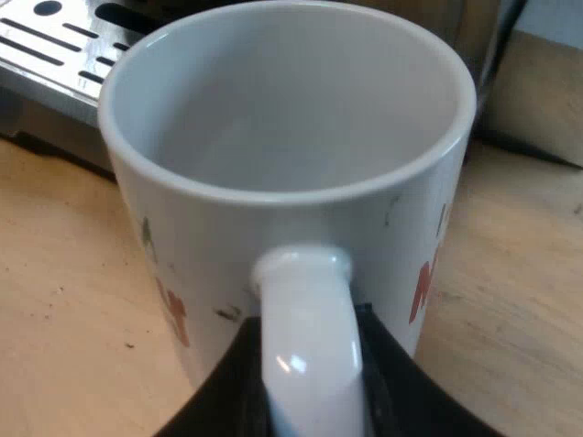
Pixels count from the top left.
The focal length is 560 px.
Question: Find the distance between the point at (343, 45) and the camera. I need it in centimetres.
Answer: 15.9 centimetres

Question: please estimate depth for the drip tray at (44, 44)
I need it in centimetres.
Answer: 35.8 centimetres

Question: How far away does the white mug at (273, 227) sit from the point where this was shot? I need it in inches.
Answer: 4.0 inches

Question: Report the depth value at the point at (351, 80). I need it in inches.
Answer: 6.4 inches

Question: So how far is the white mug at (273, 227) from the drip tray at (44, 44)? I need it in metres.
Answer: 0.318 metres

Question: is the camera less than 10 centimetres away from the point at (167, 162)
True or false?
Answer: false

